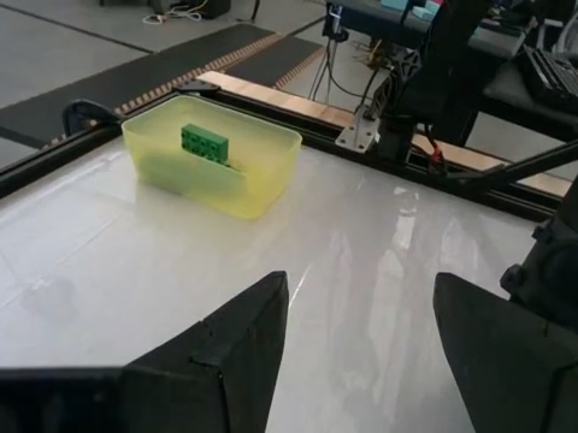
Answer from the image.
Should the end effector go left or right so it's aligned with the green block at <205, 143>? left
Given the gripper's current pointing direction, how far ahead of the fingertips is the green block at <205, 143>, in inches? 15.9
